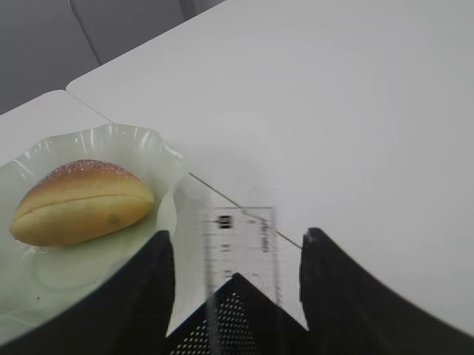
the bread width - 68 mm
